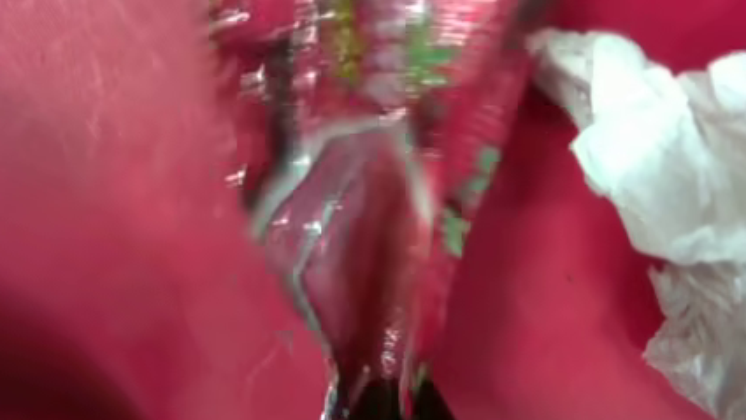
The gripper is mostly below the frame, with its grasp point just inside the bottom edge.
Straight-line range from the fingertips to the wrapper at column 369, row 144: 4.3 cm.
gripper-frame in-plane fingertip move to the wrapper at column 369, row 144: 0.5 cm left and 4.2 cm up.
